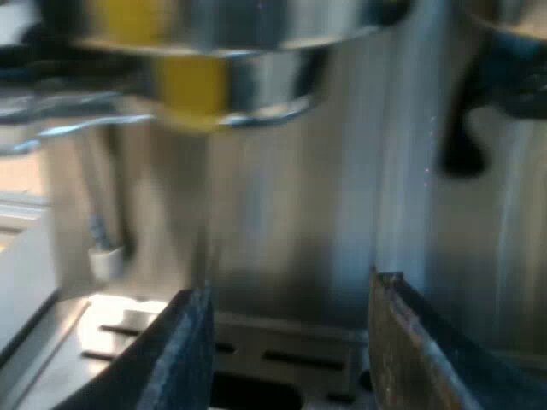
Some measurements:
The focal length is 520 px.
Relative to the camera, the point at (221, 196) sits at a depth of 9.0 inches.
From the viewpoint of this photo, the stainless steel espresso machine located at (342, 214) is 8.6 inches away.
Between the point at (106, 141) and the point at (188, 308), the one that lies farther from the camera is the point at (106, 141).
